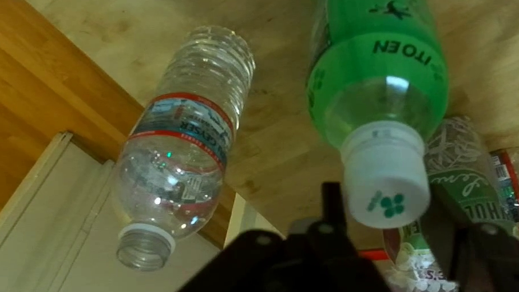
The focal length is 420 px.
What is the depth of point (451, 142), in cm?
33.9
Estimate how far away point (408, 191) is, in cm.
14.2
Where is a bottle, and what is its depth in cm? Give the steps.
Position in the image: (172, 161)
Endpoints: (130, 135), (226, 161)
Apparent size = √((226 - 130)² + (161 - 135)²) = 99 px
Real size ≈ 5.6 cm
Depth = focal length · real size / apparent size = 420 · 5.6 / 99 = 23.8 cm
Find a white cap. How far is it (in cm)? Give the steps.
Position in the image: (383, 147)
Endpoints: (378, 121), (391, 227)
Apparent size = √((391 - 378)² + (227 - 121)²) = 107 px
Real size ≈ 3.9 cm
Depth = focal length · real size / apparent size = 420 · 3.9 / 107 = 15.3 cm
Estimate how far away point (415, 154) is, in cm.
15.1
